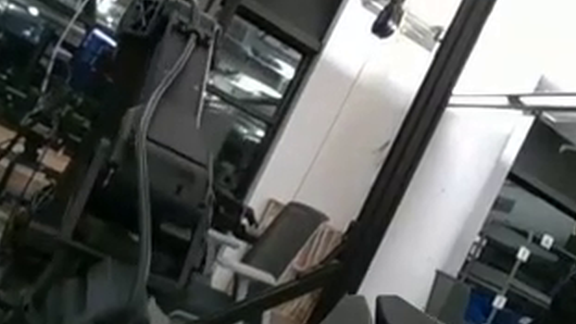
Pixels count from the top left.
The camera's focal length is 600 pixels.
So which is further, point (x=334, y=10) or point (x=354, y=241)? Looks like point (x=334, y=10).
Which is the closer of the two, point (x=8, y=69) or point (x=508, y=276)? Closer: point (x=8, y=69)
Between point (x=21, y=24) and point (x=330, y=50), what's closest to the camera? Looks like point (x=21, y=24).
